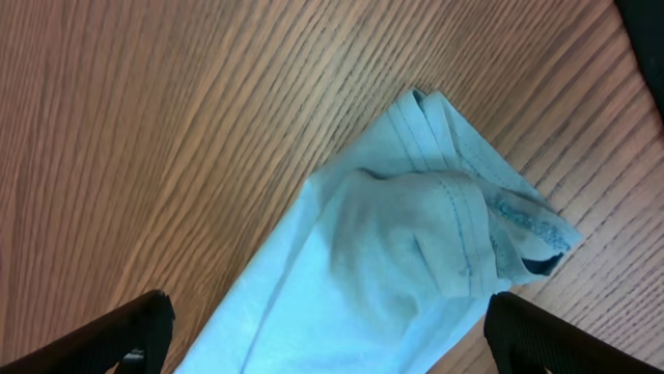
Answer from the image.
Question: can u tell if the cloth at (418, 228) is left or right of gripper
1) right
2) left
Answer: 1

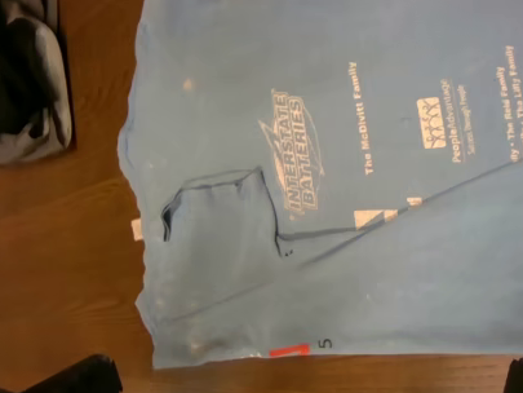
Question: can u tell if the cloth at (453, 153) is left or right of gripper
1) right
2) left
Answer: 1

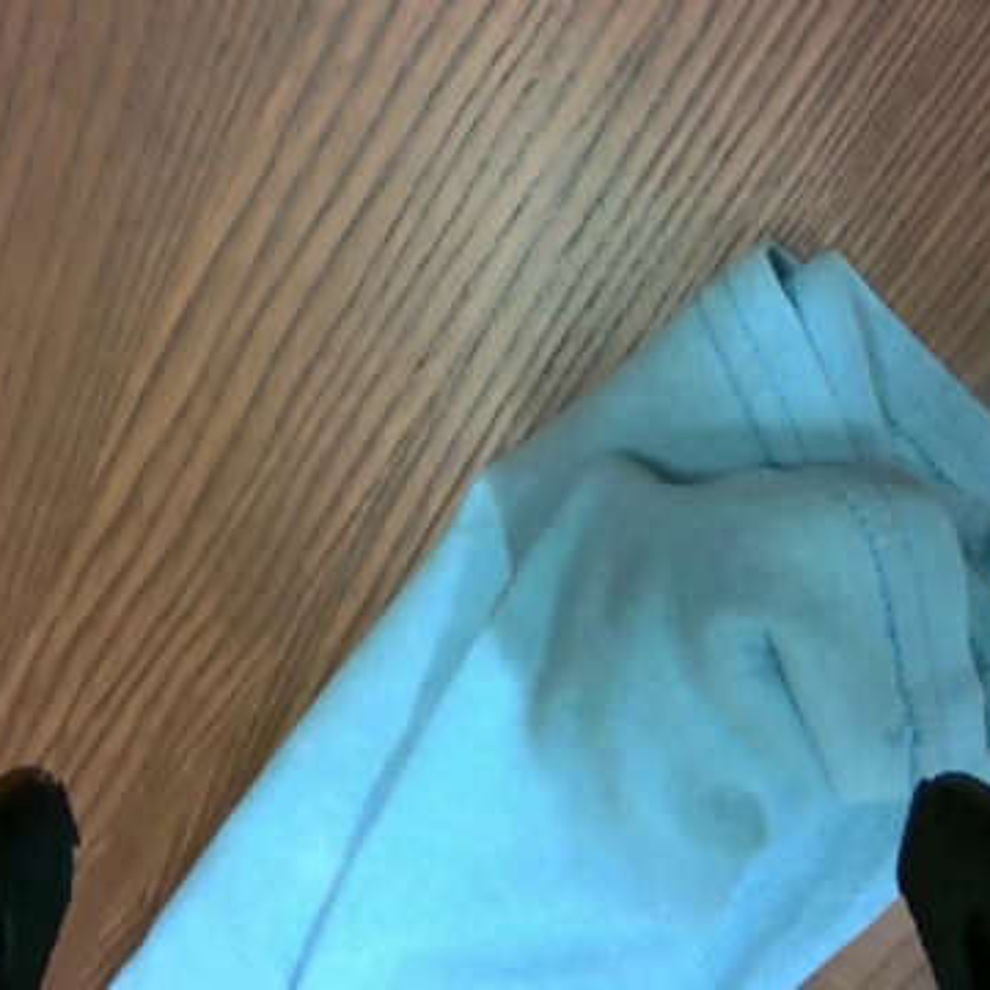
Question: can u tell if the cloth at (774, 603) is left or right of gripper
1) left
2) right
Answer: 2

